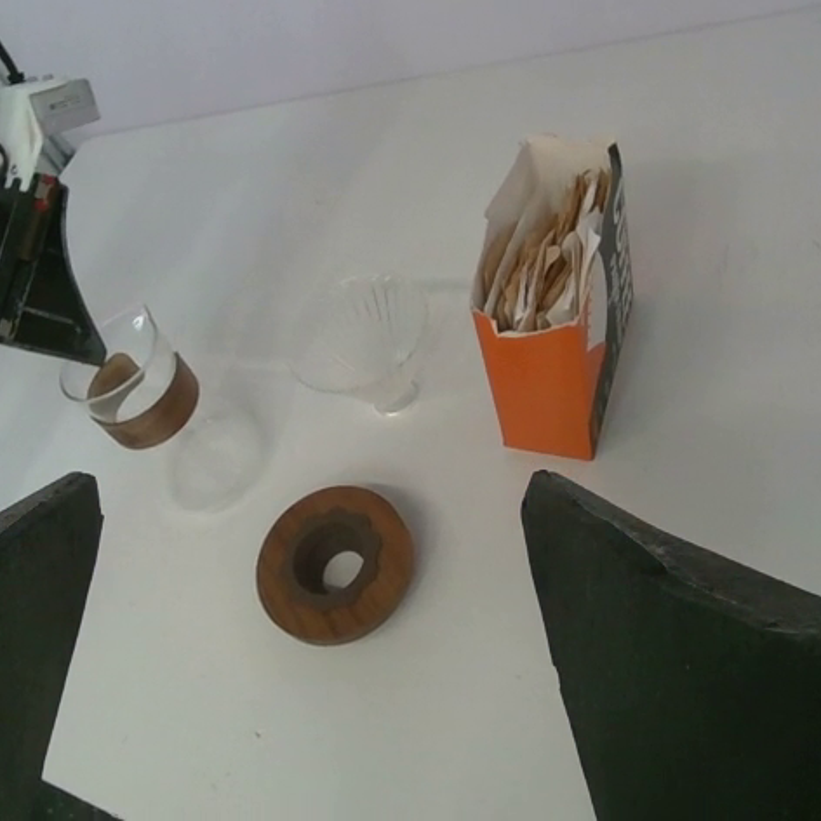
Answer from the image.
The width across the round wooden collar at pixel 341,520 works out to 0.096 m.
